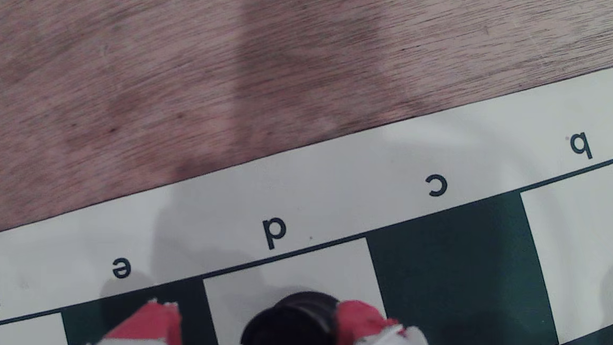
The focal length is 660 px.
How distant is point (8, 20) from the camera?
168 millimetres

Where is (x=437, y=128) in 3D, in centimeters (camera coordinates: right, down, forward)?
(3.0, -1.0, 14.8)

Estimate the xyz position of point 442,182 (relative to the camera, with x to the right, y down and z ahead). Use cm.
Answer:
(3.1, 0.2, 14.6)

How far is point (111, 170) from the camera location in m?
0.154

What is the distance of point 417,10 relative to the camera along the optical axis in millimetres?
156

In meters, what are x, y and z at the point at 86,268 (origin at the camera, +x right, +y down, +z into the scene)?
(-0.052, 0.023, 0.149)

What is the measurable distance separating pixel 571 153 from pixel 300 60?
0.069 meters

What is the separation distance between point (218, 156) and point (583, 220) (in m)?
0.087

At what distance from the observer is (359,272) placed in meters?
0.143

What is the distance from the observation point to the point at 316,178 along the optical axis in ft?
0.486

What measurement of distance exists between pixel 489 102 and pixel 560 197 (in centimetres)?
2.8

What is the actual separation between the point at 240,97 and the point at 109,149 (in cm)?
3.5

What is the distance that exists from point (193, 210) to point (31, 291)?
0.047 meters

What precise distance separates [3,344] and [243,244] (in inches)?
2.69

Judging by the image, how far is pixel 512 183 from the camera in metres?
0.144

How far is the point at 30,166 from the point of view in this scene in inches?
6.18

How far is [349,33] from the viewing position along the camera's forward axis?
0.157 metres

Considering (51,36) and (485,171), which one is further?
(51,36)

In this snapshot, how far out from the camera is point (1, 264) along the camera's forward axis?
15.1cm

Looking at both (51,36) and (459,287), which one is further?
(51,36)

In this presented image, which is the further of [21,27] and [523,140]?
[21,27]
